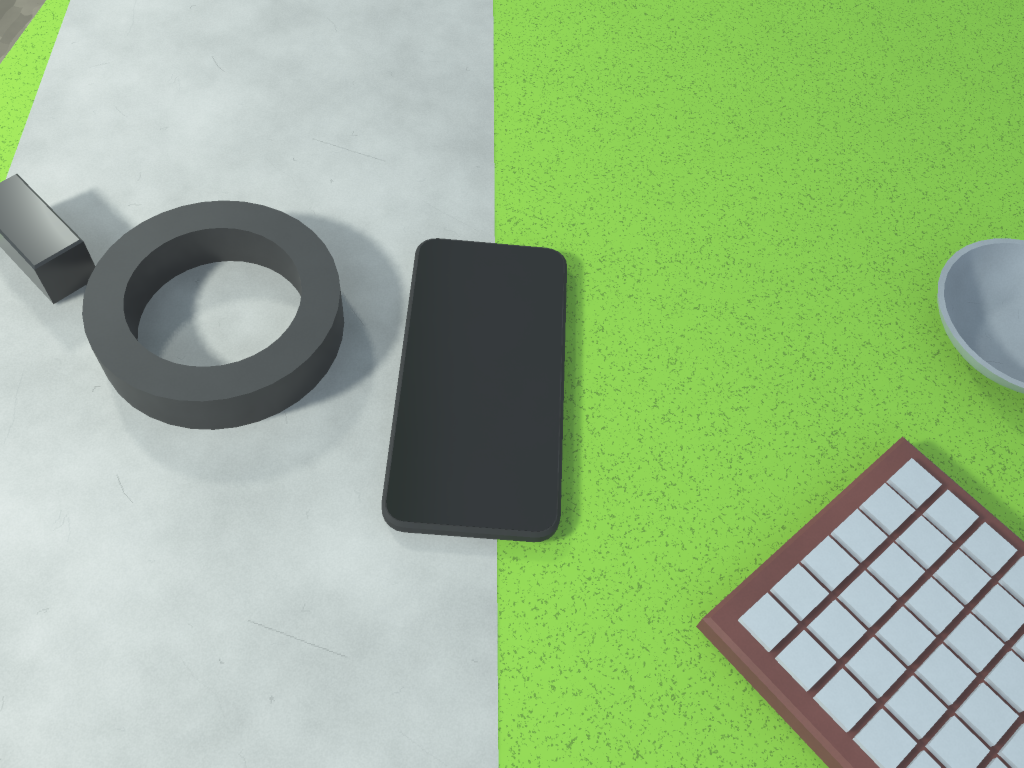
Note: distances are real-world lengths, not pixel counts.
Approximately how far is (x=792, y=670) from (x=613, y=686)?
2.64 inches

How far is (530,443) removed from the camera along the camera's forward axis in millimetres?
408

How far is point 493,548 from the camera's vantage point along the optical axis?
39.0 cm

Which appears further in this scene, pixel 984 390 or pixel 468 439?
pixel 984 390

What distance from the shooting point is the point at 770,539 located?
15.82 inches

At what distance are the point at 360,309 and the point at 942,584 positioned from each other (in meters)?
0.278

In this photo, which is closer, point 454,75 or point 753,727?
point 753,727

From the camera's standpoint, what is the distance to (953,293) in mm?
467

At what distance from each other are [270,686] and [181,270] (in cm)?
20.3

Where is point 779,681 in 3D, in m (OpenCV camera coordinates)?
(0.100, 0.111, 0.356)

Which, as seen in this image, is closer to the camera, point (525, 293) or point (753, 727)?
point (753, 727)

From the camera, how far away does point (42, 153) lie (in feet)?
1.592

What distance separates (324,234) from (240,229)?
0.151ft

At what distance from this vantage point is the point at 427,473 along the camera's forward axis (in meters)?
0.397

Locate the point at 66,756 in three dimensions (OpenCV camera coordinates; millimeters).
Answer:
(-158, 132, 337)

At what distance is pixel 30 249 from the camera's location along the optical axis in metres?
0.419

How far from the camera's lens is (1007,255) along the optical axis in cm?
47.3
